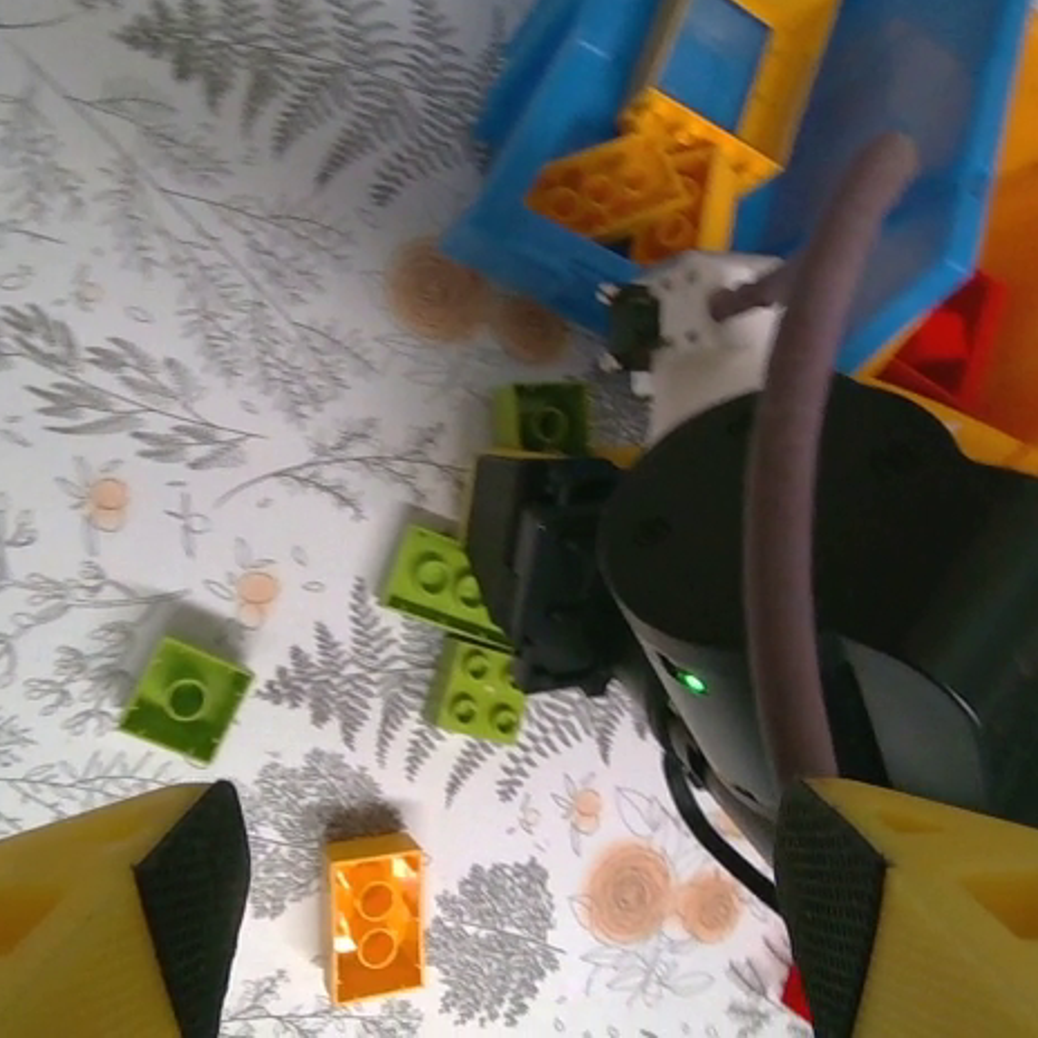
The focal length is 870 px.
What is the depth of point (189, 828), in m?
0.079
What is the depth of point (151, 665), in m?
0.268
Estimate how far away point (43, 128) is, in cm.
28.6
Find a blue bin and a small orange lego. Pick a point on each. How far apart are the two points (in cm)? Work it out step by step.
Blue bin: pixel (922, 52), depth ≈ 32.8 cm
Small orange lego: pixel (376, 871), depth ≈ 29.6 cm
Difference across the image ≈ 36.0 cm
Depth difference = 32.8 - 29.6 = 3.2 cm
Total distance = sqrt(difference across the image^2 + depth difference^2) = sqrt(36.0^2 + 3.2^2) = 36.1 cm
